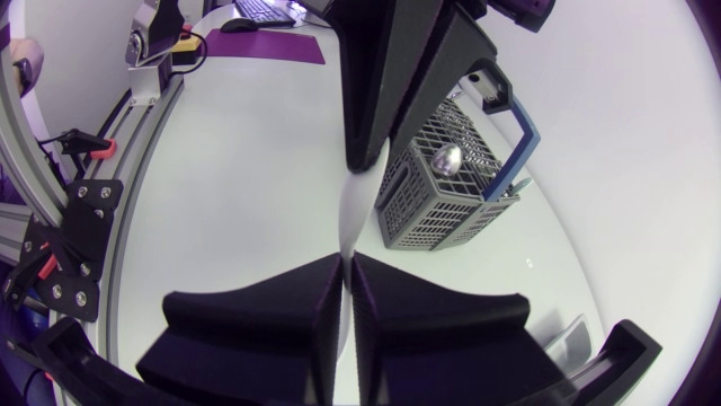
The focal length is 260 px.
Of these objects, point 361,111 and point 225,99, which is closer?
point 361,111

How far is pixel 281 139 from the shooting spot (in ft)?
1.248

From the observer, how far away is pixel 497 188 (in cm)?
22.8

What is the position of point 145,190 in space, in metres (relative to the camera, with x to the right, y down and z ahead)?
(-0.260, 0.000, 0.250)

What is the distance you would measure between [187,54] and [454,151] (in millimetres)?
568

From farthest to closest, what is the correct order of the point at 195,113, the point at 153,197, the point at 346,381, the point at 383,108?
1. the point at 195,113
2. the point at 153,197
3. the point at 346,381
4. the point at 383,108

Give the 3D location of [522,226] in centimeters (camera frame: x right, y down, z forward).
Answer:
(35.7, 7.5, 44.2)

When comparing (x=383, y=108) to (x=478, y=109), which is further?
(x=478, y=109)

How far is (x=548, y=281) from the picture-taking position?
14.36 inches

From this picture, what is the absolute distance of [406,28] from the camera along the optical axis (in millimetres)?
72

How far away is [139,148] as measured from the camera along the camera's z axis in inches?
9.46

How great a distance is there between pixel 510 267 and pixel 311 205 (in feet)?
1.120

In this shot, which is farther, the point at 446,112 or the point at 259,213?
the point at 446,112

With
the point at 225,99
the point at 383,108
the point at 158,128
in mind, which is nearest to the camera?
the point at 383,108

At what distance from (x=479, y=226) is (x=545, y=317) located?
24.8cm

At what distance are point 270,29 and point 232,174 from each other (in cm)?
65.3

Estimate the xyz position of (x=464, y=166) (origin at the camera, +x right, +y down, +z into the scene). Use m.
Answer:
(0.129, -0.027, 0.267)

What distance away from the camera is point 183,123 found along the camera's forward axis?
1.109 feet

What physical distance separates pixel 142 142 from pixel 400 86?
33.5 cm

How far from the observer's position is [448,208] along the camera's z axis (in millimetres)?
247

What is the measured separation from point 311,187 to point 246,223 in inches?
4.01

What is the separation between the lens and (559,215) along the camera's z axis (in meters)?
0.528

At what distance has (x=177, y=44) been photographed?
0.395 metres
